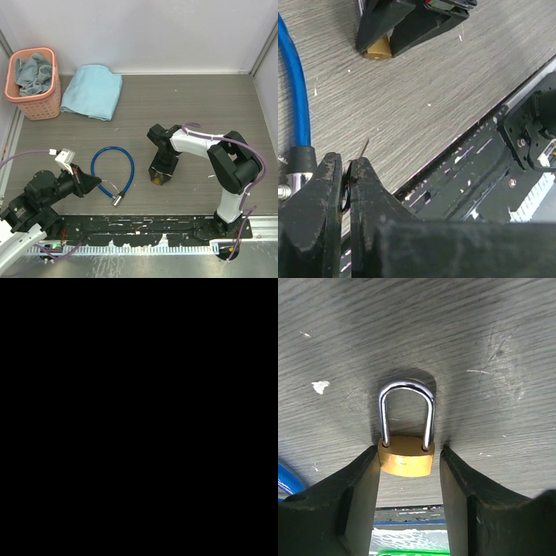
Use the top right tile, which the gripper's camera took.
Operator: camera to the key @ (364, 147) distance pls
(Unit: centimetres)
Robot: 34.7 cm
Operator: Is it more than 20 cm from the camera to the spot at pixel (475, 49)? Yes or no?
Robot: Yes
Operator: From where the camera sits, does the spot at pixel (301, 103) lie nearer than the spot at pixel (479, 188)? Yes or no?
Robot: Yes
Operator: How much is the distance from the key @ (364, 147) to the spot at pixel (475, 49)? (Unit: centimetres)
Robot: 23.2 cm
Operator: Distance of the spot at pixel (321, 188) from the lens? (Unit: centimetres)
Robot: 10.0 cm
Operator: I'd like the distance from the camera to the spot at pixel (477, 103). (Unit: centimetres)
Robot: 48.3 cm
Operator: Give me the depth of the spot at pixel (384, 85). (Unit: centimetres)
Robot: 38.0 cm
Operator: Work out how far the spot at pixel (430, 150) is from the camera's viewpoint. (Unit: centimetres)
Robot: 40.8 cm
